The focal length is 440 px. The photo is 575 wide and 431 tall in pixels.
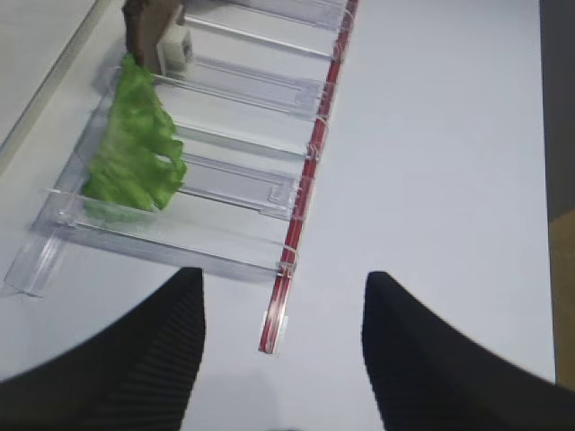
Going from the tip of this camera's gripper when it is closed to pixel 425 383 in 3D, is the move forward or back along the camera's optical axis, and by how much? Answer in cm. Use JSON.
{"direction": "back", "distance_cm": 4.6}

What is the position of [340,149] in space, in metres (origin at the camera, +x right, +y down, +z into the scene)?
(0.044, -0.046, 0.380)

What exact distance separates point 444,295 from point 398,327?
0.855ft

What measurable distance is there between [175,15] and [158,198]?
0.16m

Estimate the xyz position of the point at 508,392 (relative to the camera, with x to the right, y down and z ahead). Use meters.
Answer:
(0.031, 0.027, 0.064)

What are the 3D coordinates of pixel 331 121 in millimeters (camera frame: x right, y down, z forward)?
(37, -72, 392)

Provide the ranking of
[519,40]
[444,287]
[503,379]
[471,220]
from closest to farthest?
[503,379]
[444,287]
[471,220]
[519,40]

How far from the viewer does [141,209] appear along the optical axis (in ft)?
1.01

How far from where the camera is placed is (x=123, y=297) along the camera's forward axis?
0.31 m

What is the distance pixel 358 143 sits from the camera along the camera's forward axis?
38.5 cm

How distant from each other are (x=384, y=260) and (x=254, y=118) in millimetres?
164

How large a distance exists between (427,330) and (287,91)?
0.34 meters

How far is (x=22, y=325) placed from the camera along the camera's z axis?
0.29 meters

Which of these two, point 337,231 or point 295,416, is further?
point 337,231

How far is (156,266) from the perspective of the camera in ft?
1.05

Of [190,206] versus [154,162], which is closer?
[154,162]

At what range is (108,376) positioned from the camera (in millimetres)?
65

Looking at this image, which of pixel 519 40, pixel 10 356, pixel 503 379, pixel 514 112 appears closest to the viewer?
pixel 503 379

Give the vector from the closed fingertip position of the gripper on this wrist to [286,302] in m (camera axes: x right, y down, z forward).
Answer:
(-0.002, 0.047, 0.194)

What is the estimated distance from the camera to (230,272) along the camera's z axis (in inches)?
12.68

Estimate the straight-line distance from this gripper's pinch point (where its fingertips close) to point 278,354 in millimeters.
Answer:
195

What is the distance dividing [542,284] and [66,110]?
40.8 cm

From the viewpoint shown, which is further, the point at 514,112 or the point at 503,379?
the point at 514,112

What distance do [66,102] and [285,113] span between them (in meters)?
0.18

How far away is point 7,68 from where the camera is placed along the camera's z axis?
37.9 cm

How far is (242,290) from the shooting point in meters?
0.32

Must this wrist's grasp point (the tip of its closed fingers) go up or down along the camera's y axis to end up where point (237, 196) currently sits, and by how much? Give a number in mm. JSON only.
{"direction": "up", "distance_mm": 30}
